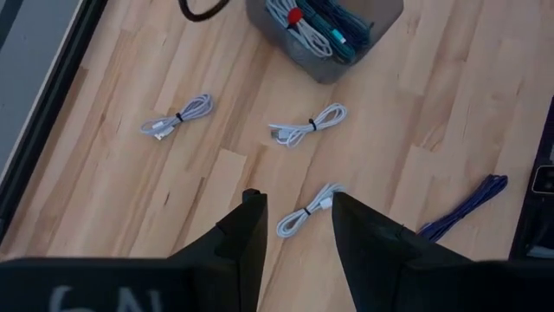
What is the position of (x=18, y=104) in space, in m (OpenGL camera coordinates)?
(-0.395, 0.082, -0.420)

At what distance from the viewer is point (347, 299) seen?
1.379 feet

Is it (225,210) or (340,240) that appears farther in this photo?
(225,210)

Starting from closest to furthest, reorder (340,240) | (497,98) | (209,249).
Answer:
(209,249) → (340,240) → (497,98)

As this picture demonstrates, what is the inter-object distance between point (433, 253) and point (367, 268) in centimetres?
1.9

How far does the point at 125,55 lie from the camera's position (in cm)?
43.8

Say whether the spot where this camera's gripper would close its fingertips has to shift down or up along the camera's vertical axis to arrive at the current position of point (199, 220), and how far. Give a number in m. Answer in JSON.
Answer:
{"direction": "down", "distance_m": 0.074}

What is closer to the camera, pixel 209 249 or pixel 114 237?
pixel 209 249

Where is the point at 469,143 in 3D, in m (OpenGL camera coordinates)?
(0.306, 0.025, -0.445)

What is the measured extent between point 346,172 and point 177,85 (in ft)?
0.976

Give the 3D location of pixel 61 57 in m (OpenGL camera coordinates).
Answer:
(-0.332, 0.154, -0.422)

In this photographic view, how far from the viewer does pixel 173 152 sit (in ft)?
1.405

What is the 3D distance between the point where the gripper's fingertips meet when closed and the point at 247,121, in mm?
340

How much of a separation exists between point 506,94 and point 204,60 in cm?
49.4

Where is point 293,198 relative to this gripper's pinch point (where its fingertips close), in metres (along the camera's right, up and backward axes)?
(0.013, -0.042, -0.319)

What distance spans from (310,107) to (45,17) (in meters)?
0.439

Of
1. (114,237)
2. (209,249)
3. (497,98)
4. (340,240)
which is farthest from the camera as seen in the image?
(497,98)

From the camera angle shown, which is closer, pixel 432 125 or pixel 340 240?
pixel 340 240

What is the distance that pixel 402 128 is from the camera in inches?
17.46

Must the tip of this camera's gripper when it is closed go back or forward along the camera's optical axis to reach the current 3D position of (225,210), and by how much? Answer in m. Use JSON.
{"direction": "forward", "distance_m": 0.314}

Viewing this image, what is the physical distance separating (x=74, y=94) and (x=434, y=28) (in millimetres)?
589

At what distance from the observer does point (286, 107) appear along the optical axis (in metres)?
0.440

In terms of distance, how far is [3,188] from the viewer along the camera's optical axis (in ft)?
1.331

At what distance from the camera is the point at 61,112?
42.8 centimetres

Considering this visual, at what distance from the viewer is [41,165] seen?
42.2 cm

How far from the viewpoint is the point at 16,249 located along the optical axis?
1.351 ft
